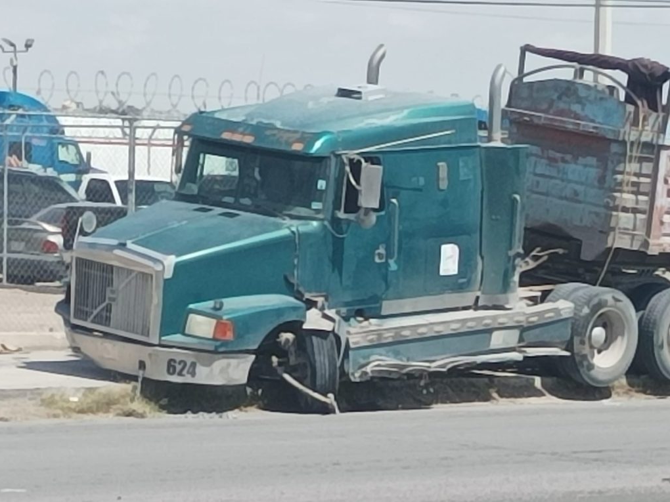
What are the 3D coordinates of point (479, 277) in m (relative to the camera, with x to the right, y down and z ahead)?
(1.40, 0.26, 14.27)

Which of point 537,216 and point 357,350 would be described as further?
point 537,216

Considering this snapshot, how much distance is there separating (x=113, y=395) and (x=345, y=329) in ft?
6.96

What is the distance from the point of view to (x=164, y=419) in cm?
1241

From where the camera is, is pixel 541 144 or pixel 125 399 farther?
pixel 541 144

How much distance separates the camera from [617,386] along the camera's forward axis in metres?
15.5

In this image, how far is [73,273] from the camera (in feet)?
43.3

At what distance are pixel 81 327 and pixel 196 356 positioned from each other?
145 centimetres

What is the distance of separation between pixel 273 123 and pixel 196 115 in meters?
0.89

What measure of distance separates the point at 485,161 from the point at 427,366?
7.04 ft

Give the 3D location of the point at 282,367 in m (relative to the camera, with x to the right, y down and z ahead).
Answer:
(-0.47, 1.03, 12.94)

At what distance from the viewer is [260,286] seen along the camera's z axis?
41.5ft

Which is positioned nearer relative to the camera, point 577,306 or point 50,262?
point 577,306

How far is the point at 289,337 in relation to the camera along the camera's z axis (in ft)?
41.9

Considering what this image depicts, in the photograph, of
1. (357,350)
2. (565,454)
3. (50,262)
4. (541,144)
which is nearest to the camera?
(565,454)

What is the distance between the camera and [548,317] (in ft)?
47.7

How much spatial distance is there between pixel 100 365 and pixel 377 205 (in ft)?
9.37

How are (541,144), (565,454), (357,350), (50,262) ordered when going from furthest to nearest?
(50,262) > (541,144) > (357,350) > (565,454)

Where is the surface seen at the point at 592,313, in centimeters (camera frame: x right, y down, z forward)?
(259, 63, 1474)

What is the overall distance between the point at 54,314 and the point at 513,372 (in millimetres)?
5665

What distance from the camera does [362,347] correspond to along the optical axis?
13.1 metres

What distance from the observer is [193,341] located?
12187 millimetres

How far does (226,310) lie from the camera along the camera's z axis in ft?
40.2
